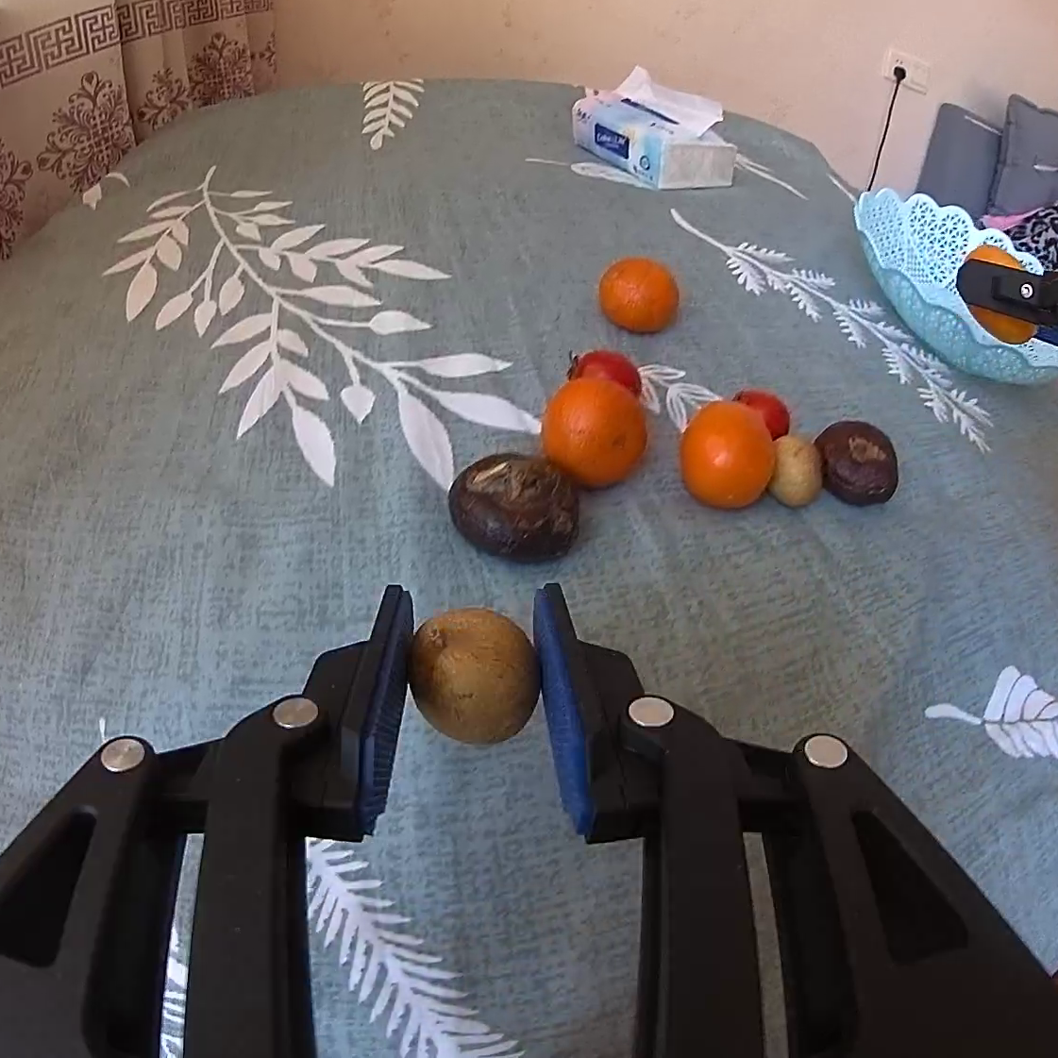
- When rendering a z-buffer whose values increase with distance from the camera, which has the larger value, the red tomato at x=612, y=365 or the small brown fruit at x=476, y=677?
= the red tomato
- If they were matching objects, which would take up fewer pixels in this wrist-camera shot, the red tomato at x=612, y=365 or the small brown fruit at x=476, y=677?
= the red tomato
- Towing the tissue pack and the dark brown fruit at x=512, y=506 away from the lens together, is the dark brown fruit at x=512, y=506 the trailing one?
= yes
